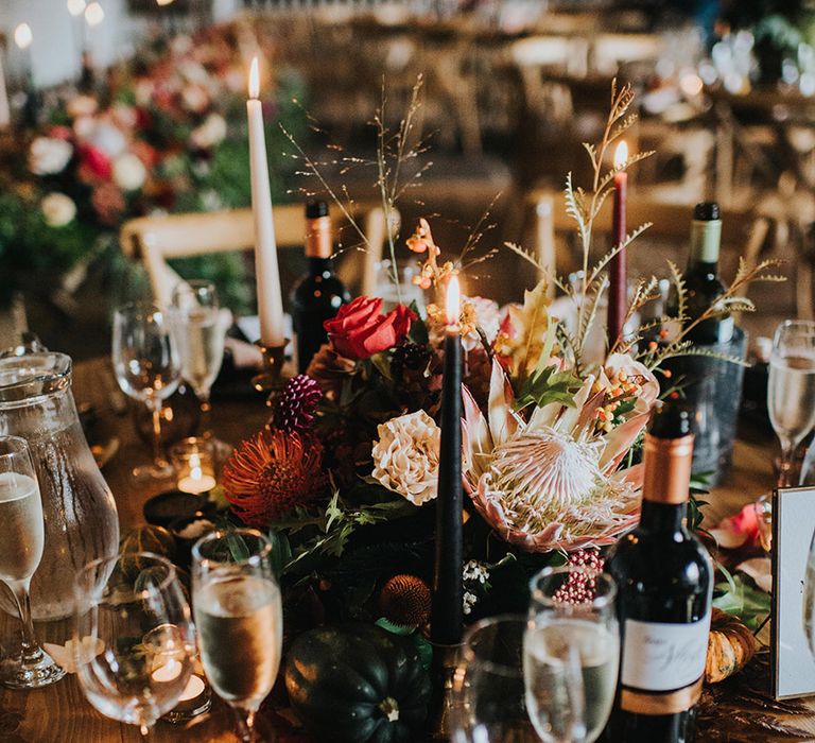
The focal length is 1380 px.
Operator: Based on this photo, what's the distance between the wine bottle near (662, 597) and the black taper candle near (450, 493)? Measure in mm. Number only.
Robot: 172
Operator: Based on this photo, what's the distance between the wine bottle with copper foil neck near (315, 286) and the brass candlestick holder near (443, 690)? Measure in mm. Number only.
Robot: 554
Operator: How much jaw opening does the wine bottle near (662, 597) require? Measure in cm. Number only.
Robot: 6.7
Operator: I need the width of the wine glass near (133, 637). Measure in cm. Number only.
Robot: 8.9
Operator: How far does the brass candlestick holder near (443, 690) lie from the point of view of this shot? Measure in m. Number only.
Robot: 1.115
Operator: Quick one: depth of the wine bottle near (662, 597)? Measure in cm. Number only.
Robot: 100.7
